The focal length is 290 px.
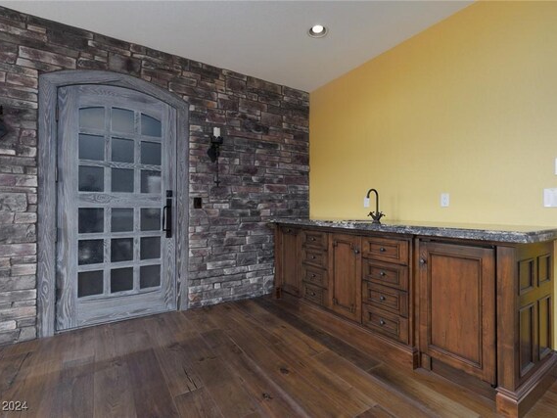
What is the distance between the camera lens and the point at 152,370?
2.03 metres

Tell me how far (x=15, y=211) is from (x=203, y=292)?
5.91ft

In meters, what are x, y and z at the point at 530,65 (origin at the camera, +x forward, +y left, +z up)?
(1.97, -1.73, 0.99)

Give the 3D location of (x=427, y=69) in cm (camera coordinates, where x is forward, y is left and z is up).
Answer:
(259, -133, 124)

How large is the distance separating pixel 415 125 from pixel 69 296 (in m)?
3.53

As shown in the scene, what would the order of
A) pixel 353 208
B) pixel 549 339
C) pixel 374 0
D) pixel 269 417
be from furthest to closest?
1. pixel 353 208
2. pixel 374 0
3. pixel 549 339
4. pixel 269 417

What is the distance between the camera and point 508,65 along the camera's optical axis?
6.81 feet

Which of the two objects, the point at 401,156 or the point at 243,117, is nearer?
the point at 401,156

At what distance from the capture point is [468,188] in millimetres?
2309

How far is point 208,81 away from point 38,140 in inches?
67.2

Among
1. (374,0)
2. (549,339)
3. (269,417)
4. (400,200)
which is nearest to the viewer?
(269,417)

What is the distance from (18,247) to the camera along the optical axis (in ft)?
8.10

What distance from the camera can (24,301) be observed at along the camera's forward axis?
2499 mm

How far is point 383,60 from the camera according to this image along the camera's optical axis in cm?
300

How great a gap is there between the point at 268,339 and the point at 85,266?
1821 mm

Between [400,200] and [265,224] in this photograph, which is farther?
[265,224]

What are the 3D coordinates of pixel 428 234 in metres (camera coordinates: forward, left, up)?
(1.86, -0.96, -0.16)

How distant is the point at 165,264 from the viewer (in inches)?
124

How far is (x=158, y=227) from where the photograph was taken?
3.10m

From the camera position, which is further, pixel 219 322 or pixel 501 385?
pixel 219 322

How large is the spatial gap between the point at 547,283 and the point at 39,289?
3821mm

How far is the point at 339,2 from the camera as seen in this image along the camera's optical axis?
2.31 m

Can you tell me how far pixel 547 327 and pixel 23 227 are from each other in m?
3.95
